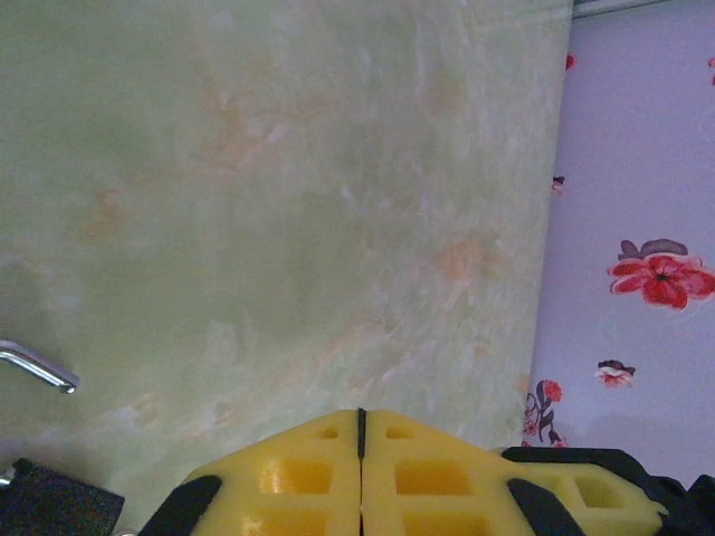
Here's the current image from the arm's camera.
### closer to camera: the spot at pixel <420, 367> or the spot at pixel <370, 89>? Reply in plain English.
Weighing the spot at pixel <420, 367> against the spot at pixel <370, 89> for camera distance, the nearer is the spot at pixel <370, 89>.

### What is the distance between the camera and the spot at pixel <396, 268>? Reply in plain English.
From the lens, the spot at pixel <396, 268> is about 24.6 cm away.

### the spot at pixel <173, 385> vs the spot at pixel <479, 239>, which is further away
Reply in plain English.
Between the spot at pixel <479, 239> and the spot at pixel <173, 385>, the one that lies farther from the camera is the spot at pixel <479, 239>.

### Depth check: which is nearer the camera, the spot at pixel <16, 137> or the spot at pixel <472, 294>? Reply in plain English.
For the spot at pixel <16, 137> versus the spot at pixel <472, 294>, closer to the camera is the spot at pixel <16, 137>.

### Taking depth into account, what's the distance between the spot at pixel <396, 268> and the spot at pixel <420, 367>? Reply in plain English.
The actual distance between the spot at pixel <396, 268> and the spot at pixel <420, 367> is close to 7.9 cm.

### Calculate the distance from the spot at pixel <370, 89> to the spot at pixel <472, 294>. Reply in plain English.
Straight-line distance, the spot at pixel <370, 89> to the spot at pixel <472, 294>: 20.1 cm.

